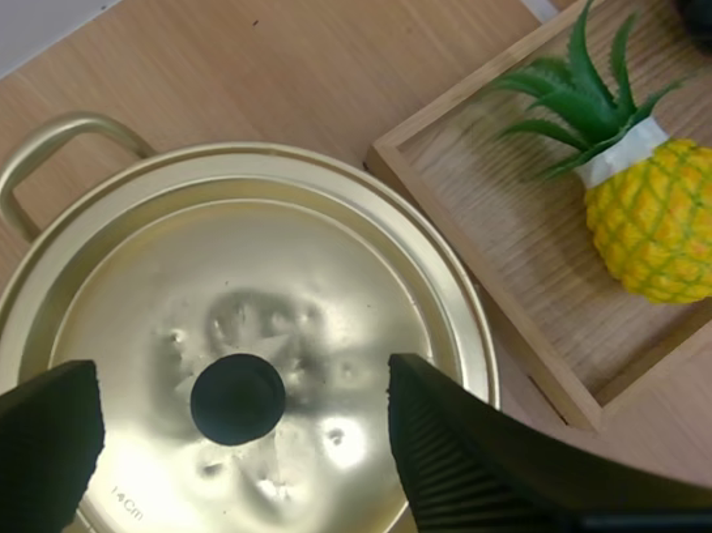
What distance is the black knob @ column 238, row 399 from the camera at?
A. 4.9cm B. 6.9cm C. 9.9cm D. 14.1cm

D. 14.1cm

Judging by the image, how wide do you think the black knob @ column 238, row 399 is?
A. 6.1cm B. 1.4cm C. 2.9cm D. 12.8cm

C. 2.9cm

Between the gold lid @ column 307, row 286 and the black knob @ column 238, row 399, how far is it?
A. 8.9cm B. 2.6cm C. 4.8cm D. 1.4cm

C. 4.8cm

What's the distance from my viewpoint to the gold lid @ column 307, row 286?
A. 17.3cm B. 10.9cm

A. 17.3cm

